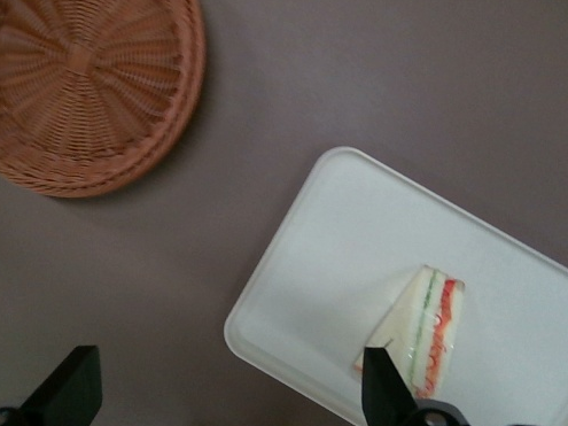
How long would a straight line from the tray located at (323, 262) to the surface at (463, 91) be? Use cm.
about 23.1 centimetres

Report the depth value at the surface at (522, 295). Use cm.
about 47.7 centimetres

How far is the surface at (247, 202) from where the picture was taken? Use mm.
about 493 millimetres

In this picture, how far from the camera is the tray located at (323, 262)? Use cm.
about 49.1 centimetres

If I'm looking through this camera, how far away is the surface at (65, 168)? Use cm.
about 47.9 centimetres

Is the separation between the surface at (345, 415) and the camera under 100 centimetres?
yes

